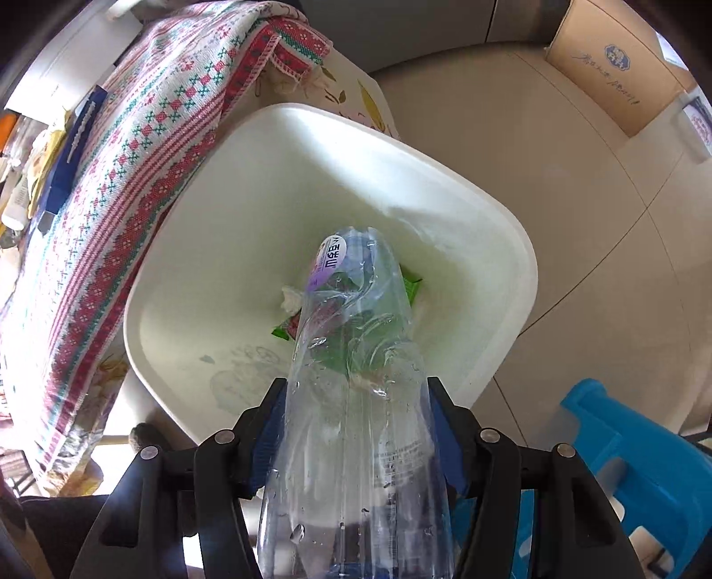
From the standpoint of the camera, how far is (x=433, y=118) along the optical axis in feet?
1.26

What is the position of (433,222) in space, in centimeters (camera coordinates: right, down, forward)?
(5.0, -6.0, 16.9)

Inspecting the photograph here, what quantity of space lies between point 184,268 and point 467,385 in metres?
0.21

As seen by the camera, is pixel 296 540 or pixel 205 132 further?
pixel 205 132

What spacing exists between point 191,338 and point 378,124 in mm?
268

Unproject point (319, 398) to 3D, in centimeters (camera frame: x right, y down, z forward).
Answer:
(-1.4, 3.1, 9.6)

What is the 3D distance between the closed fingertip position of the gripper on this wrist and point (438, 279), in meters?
0.18

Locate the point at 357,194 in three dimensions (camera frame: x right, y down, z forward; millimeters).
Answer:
(-1, -98, 212)

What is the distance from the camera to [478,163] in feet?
1.24

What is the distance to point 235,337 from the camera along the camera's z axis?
292mm

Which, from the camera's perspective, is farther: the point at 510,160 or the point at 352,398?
the point at 510,160

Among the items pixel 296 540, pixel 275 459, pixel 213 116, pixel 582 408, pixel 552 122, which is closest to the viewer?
pixel 296 540

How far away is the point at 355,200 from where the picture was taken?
0.743 ft

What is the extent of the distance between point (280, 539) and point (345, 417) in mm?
49

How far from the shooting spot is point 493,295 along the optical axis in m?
0.15

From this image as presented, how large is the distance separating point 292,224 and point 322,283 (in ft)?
0.51

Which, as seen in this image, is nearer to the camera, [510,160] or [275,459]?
[275,459]

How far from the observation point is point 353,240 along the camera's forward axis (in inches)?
6.28

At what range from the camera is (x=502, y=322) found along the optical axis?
12.7 cm

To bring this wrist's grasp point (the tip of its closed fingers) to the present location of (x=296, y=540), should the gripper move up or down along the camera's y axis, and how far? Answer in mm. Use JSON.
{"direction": "down", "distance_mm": 33}

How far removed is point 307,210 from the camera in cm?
27.2

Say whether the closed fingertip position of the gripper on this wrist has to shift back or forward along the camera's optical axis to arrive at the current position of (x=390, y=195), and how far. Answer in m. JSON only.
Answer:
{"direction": "forward", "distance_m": 0.048}

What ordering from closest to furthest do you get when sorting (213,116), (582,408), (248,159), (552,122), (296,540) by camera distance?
(296,540) < (213,116) < (248,159) < (582,408) < (552,122)

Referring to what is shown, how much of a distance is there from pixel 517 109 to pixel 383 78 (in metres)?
0.28

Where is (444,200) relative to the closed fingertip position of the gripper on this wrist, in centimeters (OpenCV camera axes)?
(4.8, -10.0, 1.1)

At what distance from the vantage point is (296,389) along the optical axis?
101 millimetres

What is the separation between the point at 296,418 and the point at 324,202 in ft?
0.75
